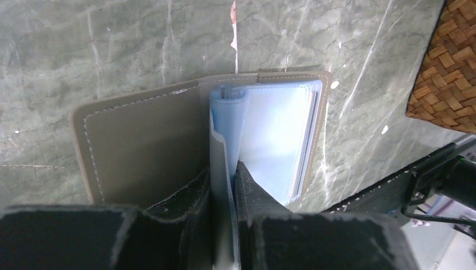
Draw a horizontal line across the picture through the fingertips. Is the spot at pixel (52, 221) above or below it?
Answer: Below.
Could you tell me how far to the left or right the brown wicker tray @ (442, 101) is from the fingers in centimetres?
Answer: 19.5 centimeters to the right.
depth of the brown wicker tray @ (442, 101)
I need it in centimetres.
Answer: 22.2 centimeters.
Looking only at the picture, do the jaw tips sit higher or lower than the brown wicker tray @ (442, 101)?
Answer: Lower.
